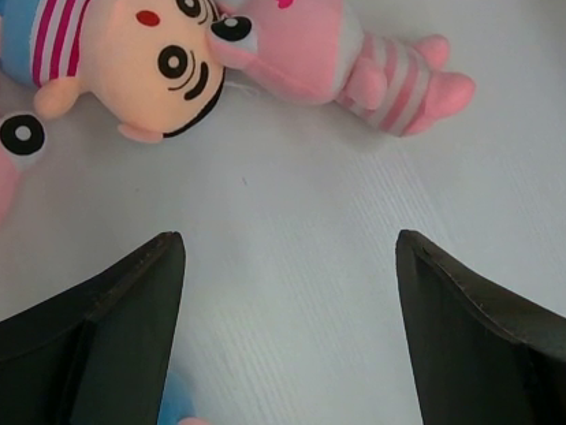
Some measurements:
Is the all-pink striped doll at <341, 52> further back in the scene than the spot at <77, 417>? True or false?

True

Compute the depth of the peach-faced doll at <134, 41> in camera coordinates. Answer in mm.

343 mm

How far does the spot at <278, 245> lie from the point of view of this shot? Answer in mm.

445 mm

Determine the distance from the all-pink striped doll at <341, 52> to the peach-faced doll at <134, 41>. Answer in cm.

13.9 cm

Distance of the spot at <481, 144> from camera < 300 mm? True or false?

False

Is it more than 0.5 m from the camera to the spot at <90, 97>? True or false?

False

